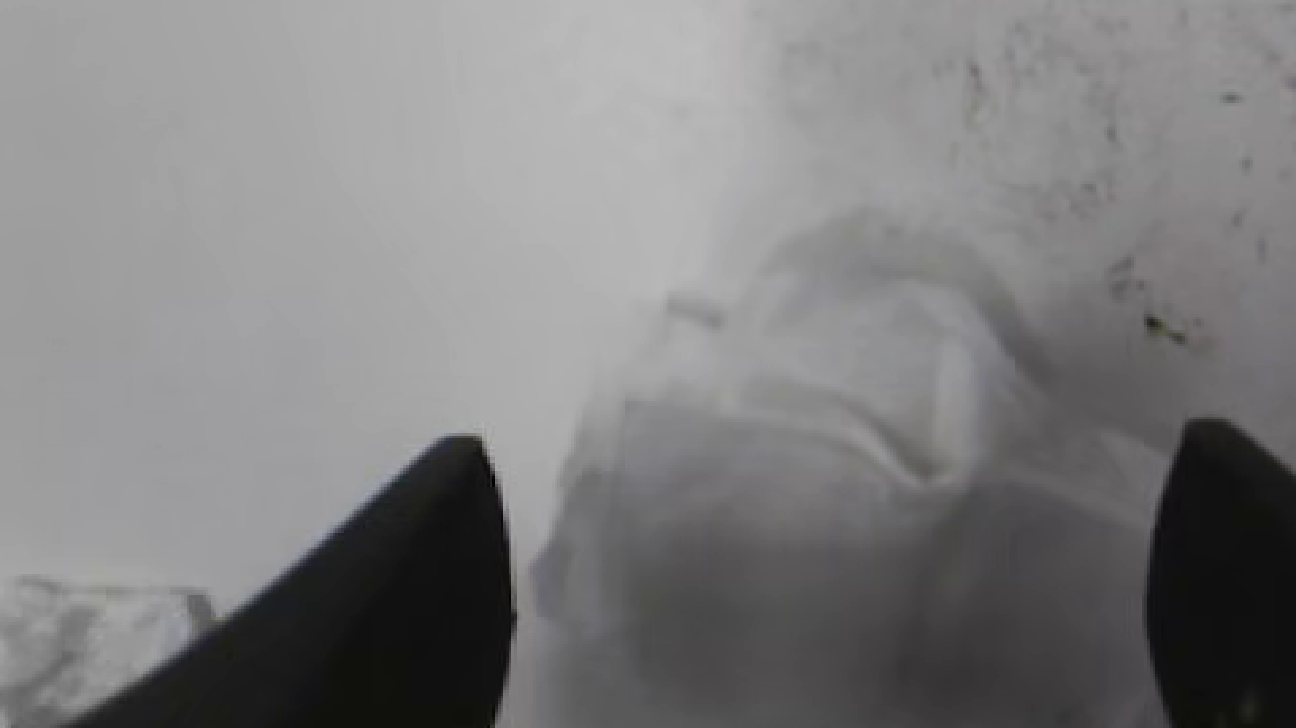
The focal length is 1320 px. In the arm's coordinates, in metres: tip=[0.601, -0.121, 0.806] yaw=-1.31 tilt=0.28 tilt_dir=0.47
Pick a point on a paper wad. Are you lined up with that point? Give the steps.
Paper wad: at (856, 480)
Spot straight below the gripper: (839, 502)
Error right in the picture ≈ 0.001 m
Error up in the picture ≈ 0.002 m
Picture right, in the arm's axes = (cos(yaw), sin(yaw)) = (cos(-1.31), sin(-1.31)) = (0.258, -0.966)
Picture up, in the arm's axes = (-sin(yaw), cos(yaw)) = (0.966, 0.258)
Move = error right × picture right + error up × picture up = 0.001 × (0.258, -0.966) + 0.002 × (0.966, 0.258) = (0.002, 0.000) m
Goal = tip + move = (0.601, -0.121) + (0.002, 0.000) = (0.603, -0.121) m
Length of the move = √(0.002² + 0.000²) = 0.002 m
Lined up (within 0.02 m)? 0.002 < 0.02, so yes
